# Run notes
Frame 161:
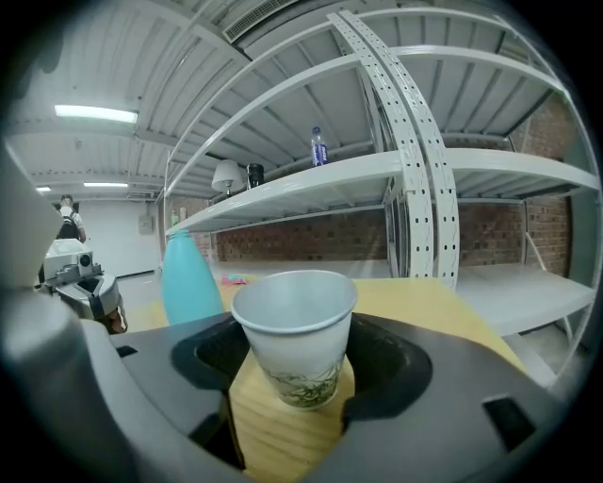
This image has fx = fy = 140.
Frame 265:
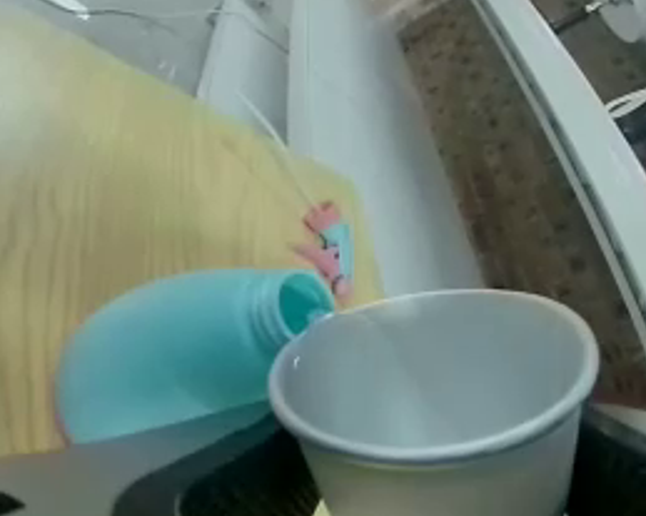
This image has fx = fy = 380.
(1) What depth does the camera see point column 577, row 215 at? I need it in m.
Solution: Maybe 0.845 m.
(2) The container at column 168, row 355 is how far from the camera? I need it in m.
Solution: About 0.120 m from the camera.
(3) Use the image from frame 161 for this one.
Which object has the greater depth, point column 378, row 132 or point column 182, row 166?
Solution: Point column 182, row 166 is deeper.
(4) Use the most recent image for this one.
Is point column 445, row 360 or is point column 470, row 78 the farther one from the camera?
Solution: Point column 470, row 78 is farther.
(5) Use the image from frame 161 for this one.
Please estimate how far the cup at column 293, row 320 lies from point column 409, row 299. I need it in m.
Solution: Best guess: 0.219 m.
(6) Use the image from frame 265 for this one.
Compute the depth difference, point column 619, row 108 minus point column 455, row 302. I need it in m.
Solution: 0.262 m farther.
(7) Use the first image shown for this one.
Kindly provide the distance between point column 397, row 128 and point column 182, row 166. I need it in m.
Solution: It comes to 3.547 m.
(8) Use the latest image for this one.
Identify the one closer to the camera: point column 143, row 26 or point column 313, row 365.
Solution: Point column 313, row 365, it seems.
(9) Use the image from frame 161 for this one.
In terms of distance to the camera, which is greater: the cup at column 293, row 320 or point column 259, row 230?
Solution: It would be point column 259, row 230.
